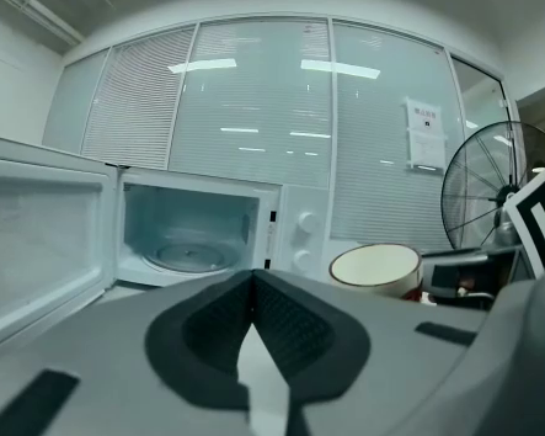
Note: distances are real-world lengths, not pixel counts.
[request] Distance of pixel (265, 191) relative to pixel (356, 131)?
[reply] 98.0 cm
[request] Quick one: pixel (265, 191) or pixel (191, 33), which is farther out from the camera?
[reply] pixel (191, 33)
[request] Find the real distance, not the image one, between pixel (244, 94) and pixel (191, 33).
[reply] 85.9 cm
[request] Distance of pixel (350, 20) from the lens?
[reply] 89.7 cm
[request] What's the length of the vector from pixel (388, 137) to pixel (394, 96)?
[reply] 31.5 cm
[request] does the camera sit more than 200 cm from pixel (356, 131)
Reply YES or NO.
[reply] NO
